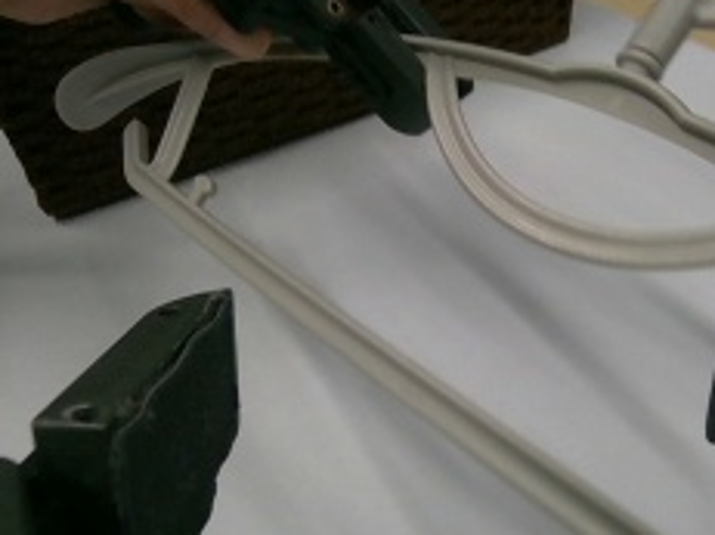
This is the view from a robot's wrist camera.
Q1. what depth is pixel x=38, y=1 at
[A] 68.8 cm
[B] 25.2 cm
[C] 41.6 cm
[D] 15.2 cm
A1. B

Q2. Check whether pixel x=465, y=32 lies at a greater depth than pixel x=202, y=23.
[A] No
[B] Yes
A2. B

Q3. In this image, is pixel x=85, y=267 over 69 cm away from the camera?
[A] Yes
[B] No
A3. B

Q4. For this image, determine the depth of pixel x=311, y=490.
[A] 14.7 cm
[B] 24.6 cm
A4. B

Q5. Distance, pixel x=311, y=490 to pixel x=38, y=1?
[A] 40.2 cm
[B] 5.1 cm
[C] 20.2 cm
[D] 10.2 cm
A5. C

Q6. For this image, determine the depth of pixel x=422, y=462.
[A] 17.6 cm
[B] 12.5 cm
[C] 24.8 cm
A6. C

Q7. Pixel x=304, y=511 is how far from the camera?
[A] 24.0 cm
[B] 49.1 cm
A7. A

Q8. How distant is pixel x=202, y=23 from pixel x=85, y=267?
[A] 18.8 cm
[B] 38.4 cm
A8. A

